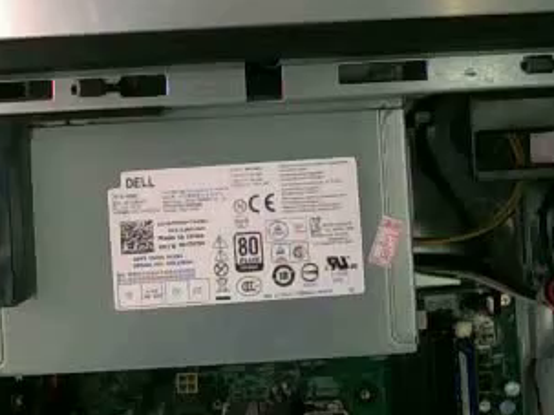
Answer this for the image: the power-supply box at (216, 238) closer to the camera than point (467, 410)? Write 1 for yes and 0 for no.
1
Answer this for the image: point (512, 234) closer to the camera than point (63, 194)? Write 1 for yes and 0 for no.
0
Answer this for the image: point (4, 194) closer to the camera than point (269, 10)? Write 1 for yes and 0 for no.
1
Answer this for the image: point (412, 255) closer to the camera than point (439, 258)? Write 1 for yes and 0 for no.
1
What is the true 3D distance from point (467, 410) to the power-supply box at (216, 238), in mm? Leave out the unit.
192
